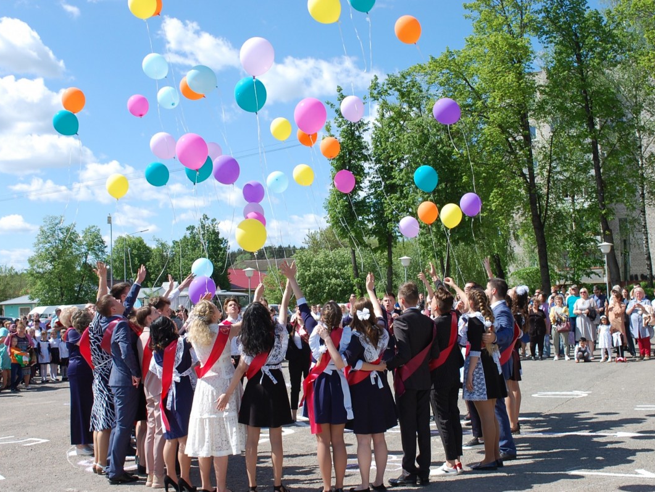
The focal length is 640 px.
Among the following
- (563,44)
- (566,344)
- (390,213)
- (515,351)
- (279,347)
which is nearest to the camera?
(279,347)

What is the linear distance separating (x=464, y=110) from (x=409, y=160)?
3.63 meters

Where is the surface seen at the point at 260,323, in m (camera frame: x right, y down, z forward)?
(-0.60, 0.69, 5.72)

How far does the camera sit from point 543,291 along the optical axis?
2628cm

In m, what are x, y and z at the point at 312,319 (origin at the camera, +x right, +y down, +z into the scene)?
(-0.14, 0.69, 5.93)

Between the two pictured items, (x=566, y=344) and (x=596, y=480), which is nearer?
(x=596, y=480)

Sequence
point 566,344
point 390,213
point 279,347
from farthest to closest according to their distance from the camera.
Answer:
1. point 390,213
2. point 566,344
3. point 279,347

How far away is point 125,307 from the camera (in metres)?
7.06

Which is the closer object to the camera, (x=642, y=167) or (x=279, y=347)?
(x=279, y=347)

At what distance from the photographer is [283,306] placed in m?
6.16

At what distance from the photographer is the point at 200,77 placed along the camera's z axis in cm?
1163

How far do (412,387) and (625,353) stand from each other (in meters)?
14.6

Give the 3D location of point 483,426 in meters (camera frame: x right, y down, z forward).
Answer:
(1.57, 1.82, 6.42)

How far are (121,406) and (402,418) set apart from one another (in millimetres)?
2824

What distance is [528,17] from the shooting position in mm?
26377

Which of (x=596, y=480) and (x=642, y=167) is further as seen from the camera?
(x=642, y=167)

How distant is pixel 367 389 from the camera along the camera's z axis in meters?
5.79

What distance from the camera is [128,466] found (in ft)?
24.1

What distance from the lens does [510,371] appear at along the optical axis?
7.68 meters

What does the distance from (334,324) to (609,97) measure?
25.1 metres

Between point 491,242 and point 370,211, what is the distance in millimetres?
6481

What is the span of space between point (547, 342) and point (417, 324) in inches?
526

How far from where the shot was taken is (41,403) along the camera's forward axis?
13568 millimetres
